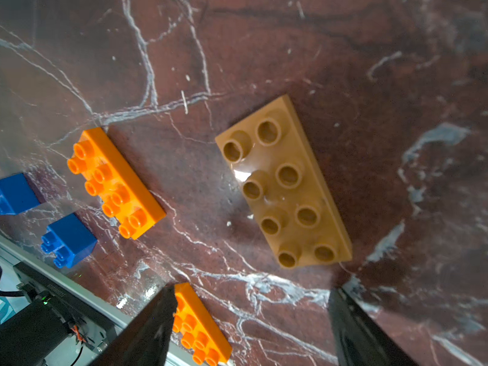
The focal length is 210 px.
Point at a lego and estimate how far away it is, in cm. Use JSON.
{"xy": [266, 150], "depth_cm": 7.6}
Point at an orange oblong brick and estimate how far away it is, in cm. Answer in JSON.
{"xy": [203, 337], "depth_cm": 15.1}
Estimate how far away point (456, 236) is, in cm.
7.1
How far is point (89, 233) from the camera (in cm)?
18.2
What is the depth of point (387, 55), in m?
0.061
